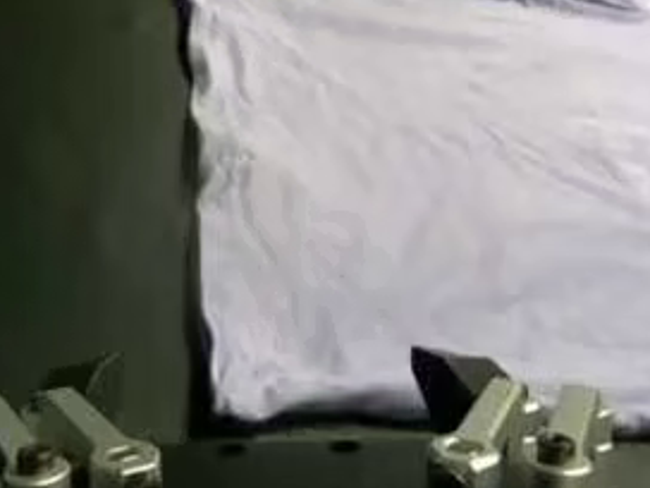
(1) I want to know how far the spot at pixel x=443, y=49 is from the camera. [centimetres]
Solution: 49.2 cm.
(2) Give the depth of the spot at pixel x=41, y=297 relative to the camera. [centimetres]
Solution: 27.0 cm.
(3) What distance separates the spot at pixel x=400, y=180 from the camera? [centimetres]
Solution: 37.7 cm.
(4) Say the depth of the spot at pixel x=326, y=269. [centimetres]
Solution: 31.8 cm.
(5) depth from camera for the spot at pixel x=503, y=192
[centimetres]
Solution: 39.3 cm.
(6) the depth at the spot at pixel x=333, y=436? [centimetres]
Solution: 26.4 cm.
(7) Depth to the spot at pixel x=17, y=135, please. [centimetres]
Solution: 32.9 cm.
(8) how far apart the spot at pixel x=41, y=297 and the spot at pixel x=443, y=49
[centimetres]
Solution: 31.5 cm.
